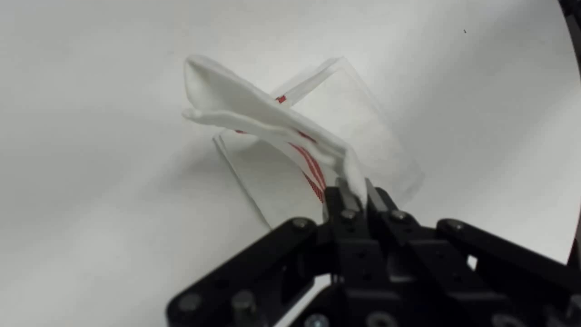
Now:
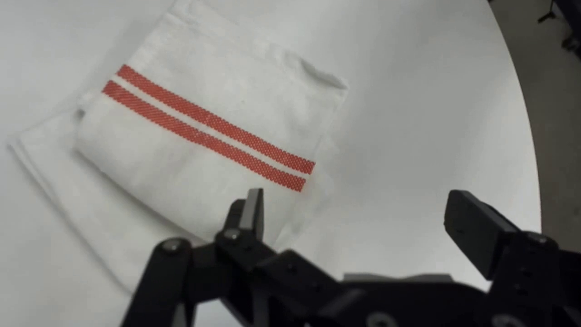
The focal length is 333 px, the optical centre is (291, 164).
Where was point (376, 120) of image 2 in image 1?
[446, 134]
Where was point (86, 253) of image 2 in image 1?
[253, 205]
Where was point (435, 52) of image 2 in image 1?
[507, 79]
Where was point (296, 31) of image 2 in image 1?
[392, 64]
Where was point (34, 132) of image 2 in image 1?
[229, 132]
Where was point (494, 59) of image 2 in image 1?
[564, 86]
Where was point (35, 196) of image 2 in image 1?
[228, 170]
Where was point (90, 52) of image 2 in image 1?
[259, 82]
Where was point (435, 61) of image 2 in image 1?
[506, 87]
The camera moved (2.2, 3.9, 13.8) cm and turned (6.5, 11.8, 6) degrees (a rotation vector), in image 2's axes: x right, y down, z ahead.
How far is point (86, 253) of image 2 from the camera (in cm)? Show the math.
Match in image 1: (253, 205)
Lens distortion: small
Corrected for the turn = (253, 205) rotated by (-6.5, -11.8, -6) degrees = (186, 255)
Shift in x = 186 - 86 = 100 px
Pixels from centre = 186 - 291 = -105 px
Depth = (focal length × move right - pixels from centre × move ahead) / shift = (333 × 2.2 - (-105) × 13.8) / 100 = (732.6 - (-1449)) / 100 = 2181.6 / 100 = 21.8 cm
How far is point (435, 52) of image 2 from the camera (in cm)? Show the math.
Match in image 1: (507, 79)
Lens distortion: small
Corrected for the turn = (507, 79) rotated by (-6.5, -11.8, -6) degrees = (410, 109)
Shift in y = 109 - 52 = 57 px
Pixels from centre = 109 - 164 = -55 px
Depth = (focal length × move down - pixels from centre × move ahead) / shift = (333 × 3.9 - (-55) × 13.8) / 57 = (1298.7 - (-759)) / 57 = 2057.7 / 57 = 36.1 cm
